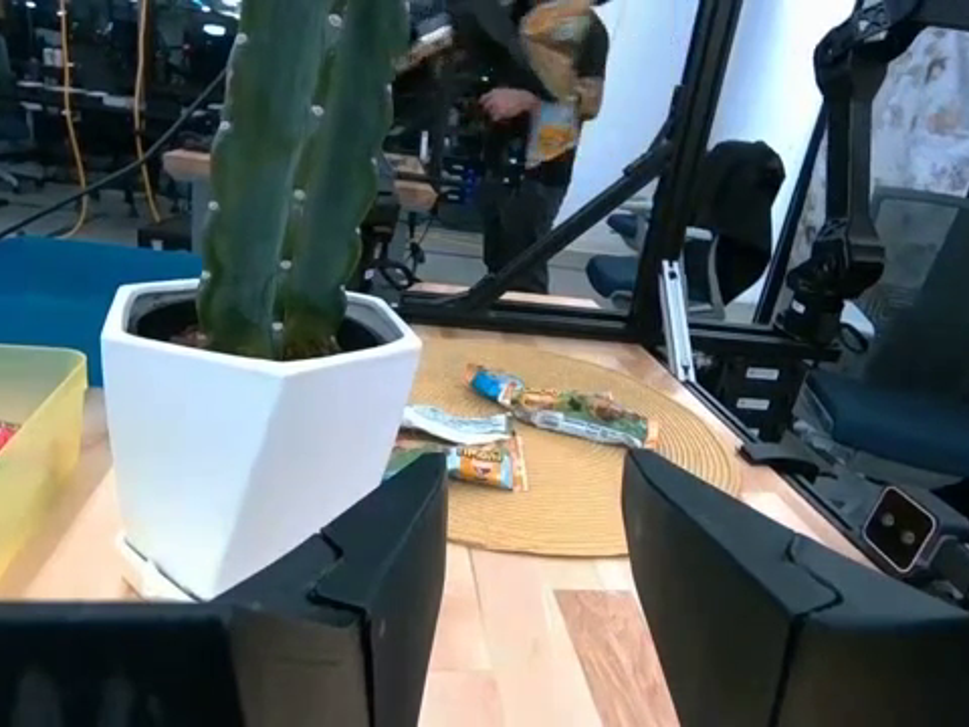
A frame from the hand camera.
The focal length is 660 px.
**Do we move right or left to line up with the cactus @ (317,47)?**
left

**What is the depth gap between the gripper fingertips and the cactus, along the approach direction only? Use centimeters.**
17.3

